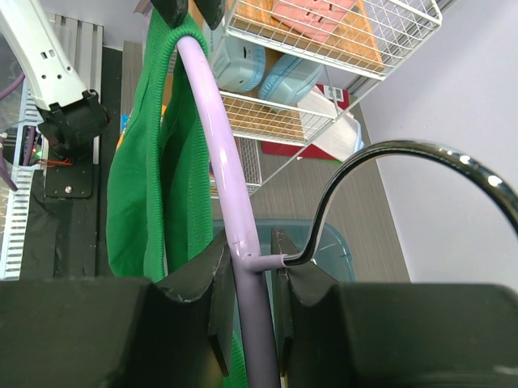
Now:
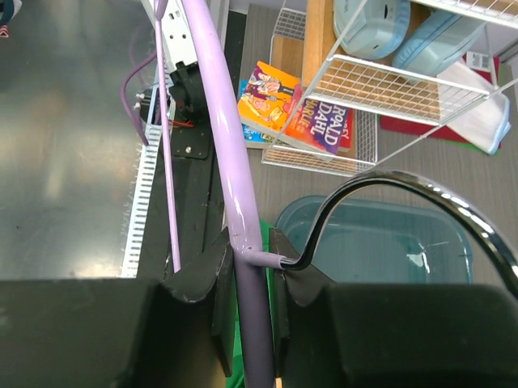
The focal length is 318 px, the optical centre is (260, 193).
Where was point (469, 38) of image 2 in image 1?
[313, 75]
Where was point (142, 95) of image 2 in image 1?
[5, 135]
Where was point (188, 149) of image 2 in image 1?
[68, 189]
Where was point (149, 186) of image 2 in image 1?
[21, 234]
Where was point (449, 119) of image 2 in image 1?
[311, 140]
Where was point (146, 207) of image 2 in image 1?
[19, 258]
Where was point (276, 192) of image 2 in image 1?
hidden
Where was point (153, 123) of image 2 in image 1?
[21, 164]
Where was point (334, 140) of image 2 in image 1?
hidden
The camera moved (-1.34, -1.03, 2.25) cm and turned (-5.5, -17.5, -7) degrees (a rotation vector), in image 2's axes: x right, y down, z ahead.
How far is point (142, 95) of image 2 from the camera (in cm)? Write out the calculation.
Match in image 1: (5, 135)
Lens distortion: small
Without the rotation = (5, 135) rotated by (5.5, 17.5, 7) degrees = (141, 94)
Shift in x = 141 − 142 = -1 px, too small to triangulate
Estimated depth ≈ 59.2 cm
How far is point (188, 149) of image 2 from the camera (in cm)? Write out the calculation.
Match in image 1: (68, 189)
Lens distortion: small
Without the rotation = (68, 189) rotated by (5.5, 17.5, 7) degrees = (185, 145)
Shift in y = 145 − 149 = -4 px, too small to triangulate
Estimated depth ≈ 58.0 cm
